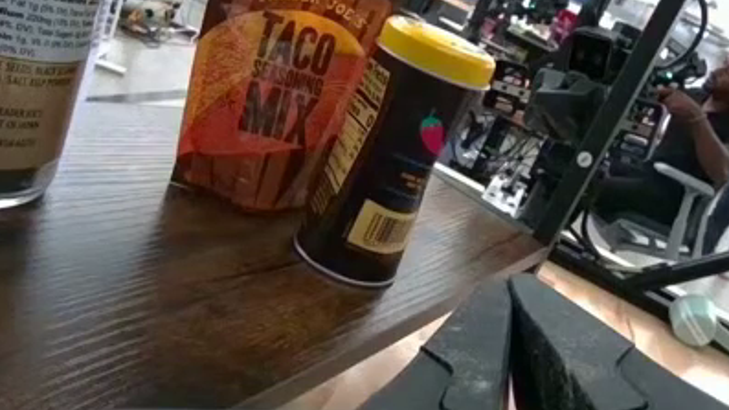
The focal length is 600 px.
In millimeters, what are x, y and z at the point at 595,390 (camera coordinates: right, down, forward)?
(25, 20, 61)

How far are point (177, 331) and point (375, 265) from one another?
0.316 feet

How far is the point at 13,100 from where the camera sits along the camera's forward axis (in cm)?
20.9

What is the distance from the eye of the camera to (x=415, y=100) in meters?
0.239

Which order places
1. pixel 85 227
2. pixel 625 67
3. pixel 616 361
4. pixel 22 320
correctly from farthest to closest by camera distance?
1. pixel 625 67
2. pixel 85 227
3. pixel 22 320
4. pixel 616 361

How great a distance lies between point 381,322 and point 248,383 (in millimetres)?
76

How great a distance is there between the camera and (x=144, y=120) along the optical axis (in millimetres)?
353

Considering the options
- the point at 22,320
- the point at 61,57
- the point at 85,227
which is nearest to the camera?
the point at 22,320

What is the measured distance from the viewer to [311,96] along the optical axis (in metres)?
0.292

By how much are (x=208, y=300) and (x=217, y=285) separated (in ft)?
0.039

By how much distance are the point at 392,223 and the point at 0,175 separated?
143 millimetres

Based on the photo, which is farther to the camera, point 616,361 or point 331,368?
point 331,368

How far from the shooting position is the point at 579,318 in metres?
0.080

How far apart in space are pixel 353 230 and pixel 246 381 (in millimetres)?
90

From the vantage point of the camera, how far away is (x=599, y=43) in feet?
1.847

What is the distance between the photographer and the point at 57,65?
21.2 centimetres

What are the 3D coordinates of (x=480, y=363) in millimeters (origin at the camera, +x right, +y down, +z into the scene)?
(14, 19, 69)

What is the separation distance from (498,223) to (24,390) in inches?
13.70

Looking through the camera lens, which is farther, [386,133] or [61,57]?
[386,133]

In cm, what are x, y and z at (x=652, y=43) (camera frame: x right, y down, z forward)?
(25.3, -14.2, 48.9)

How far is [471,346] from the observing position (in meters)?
0.074

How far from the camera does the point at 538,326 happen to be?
0.269 ft
